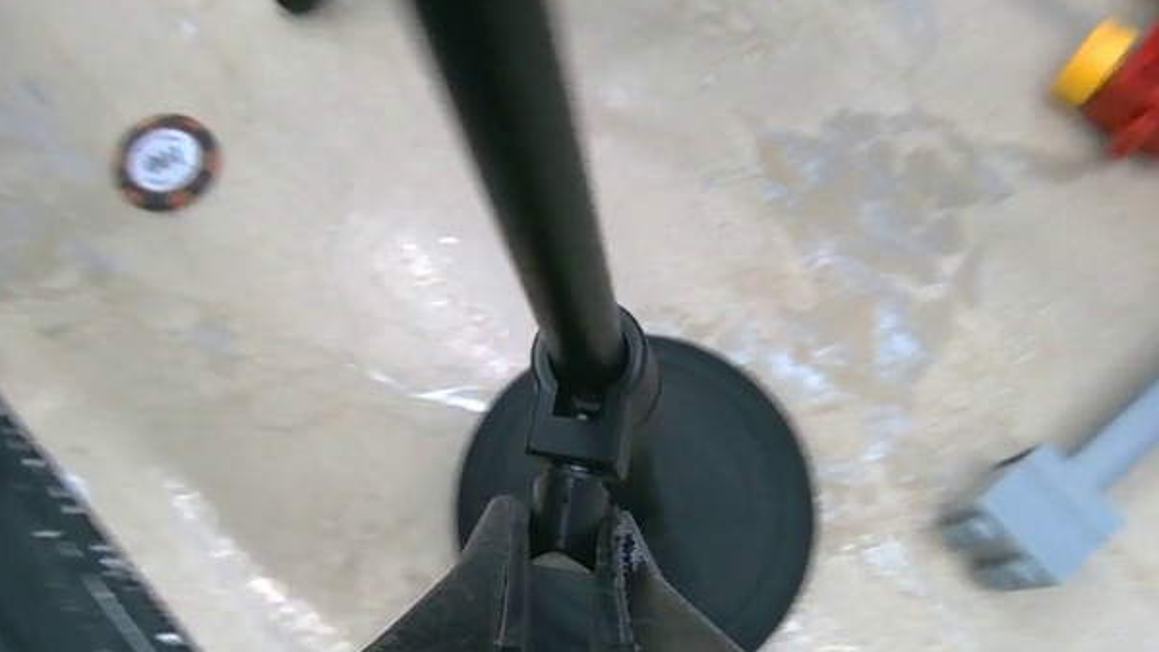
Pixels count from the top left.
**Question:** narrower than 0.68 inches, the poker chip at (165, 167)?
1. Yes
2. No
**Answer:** 2. No

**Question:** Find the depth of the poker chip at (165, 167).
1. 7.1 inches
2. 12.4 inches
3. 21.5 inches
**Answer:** 2. 12.4 inches

